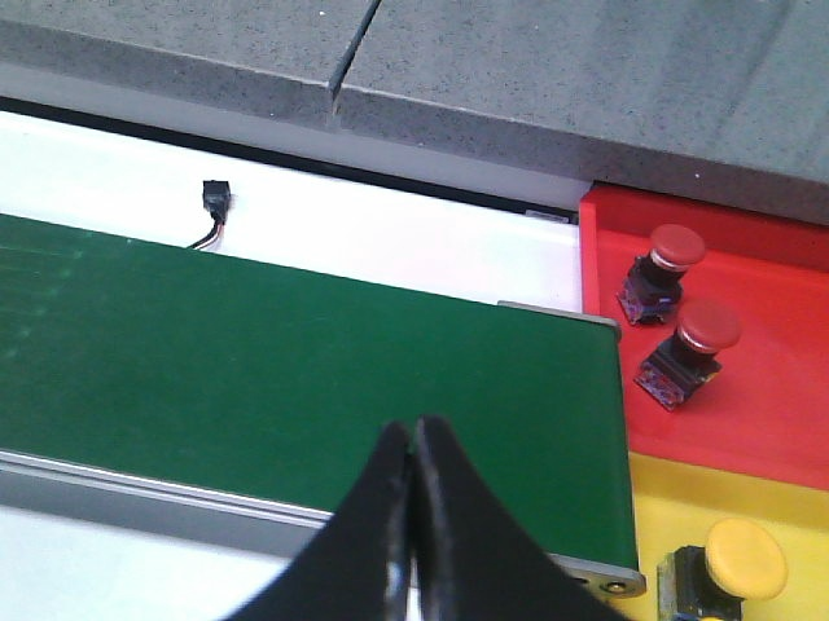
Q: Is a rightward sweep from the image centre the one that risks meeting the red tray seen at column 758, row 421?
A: yes
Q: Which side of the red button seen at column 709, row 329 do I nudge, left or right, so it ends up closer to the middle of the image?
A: right
